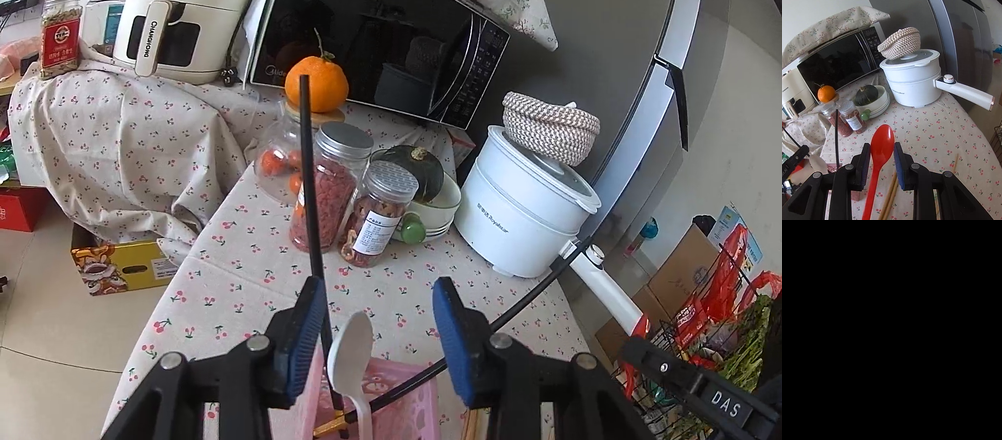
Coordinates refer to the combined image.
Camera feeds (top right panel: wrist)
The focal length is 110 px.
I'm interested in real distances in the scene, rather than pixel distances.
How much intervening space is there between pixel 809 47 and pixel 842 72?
224 mm

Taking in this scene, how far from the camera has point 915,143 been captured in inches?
12.17

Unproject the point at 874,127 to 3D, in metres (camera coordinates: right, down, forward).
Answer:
(-0.067, 0.066, 0.411)

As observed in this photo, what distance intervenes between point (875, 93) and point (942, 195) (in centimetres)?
42.1

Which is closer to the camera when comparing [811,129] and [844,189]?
[844,189]

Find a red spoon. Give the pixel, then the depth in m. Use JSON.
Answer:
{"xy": [882, 144], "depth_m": 0.128}

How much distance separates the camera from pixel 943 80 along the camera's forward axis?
1.067ft

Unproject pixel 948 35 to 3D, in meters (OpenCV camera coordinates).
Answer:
(0.245, -0.317, 0.336)

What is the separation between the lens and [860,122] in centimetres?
38.3

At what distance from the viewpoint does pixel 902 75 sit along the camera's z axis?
0.338 meters

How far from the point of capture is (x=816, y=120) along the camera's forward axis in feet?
1.692

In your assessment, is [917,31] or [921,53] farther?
[921,53]

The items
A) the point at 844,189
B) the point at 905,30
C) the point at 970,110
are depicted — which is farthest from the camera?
the point at 970,110

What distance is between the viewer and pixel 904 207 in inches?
6.79

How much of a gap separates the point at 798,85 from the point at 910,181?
0.706m

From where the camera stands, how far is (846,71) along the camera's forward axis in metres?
0.506

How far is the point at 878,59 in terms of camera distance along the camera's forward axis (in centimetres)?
54.9

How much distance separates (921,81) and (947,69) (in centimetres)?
24.1
